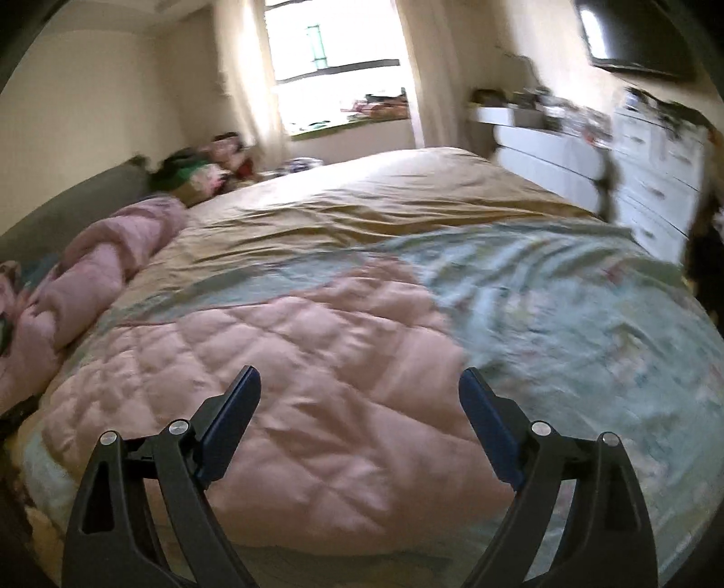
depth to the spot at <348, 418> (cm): 18
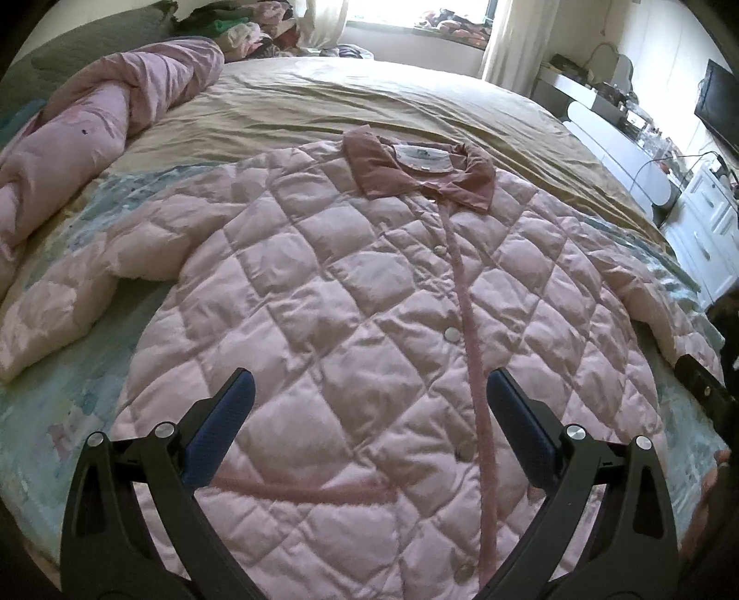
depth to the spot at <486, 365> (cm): 22
